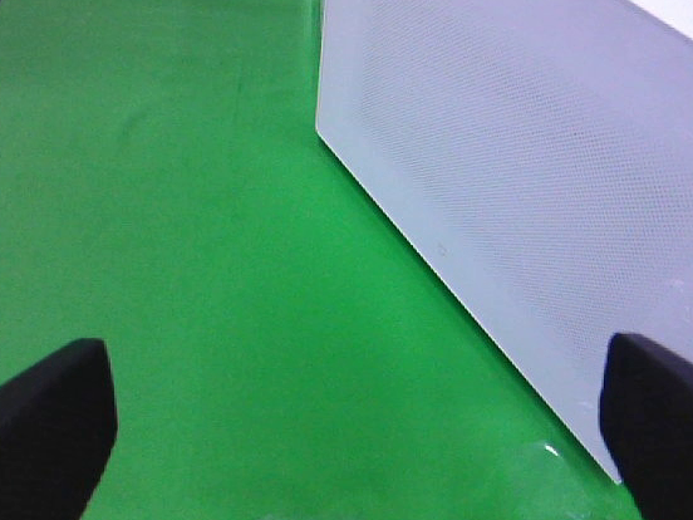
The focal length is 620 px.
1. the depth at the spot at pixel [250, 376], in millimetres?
392 millimetres.
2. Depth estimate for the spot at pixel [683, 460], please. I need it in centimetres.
9.7 centimetres.
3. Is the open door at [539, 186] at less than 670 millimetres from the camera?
Yes.
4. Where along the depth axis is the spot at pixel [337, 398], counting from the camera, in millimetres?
386 millimetres.
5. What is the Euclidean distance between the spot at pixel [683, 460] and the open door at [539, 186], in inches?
9.0 inches.
